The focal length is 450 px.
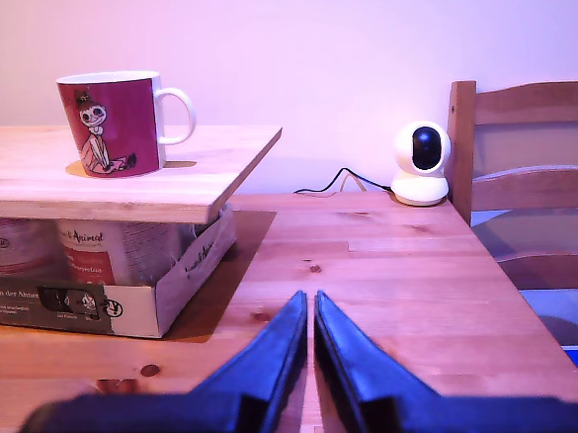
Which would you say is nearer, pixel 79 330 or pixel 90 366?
pixel 90 366

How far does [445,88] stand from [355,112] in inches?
5.50

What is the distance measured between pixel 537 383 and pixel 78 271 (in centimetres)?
38.4

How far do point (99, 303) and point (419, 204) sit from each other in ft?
1.56

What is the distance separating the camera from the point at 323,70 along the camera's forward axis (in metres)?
0.67

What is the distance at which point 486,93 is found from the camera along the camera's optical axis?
0.66 metres

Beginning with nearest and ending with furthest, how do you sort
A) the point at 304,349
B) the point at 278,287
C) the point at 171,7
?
the point at 304,349 → the point at 278,287 → the point at 171,7

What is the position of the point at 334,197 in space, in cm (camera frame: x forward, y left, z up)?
(71.9, -7.3, 3.1)

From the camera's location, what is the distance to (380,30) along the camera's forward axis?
648 millimetres

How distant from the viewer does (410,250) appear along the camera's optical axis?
554 millimetres

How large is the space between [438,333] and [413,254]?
15.2cm

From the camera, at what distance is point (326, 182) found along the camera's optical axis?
0.75 m

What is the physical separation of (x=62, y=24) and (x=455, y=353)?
2.209ft

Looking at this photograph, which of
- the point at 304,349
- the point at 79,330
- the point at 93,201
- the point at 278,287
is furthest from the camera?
the point at 278,287

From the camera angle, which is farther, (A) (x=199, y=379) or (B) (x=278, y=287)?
(B) (x=278, y=287)

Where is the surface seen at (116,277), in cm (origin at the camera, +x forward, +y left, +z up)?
(39.0, 14.7, -5.2)

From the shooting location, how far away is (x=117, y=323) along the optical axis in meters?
0.40

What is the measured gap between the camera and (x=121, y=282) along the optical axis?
39.1 centimetres

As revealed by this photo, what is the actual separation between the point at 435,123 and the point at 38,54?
61.1cm

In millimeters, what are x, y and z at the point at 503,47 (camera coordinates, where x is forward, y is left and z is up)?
(650, -314, 248)

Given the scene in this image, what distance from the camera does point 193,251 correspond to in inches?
17.95

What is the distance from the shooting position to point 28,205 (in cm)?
33.6
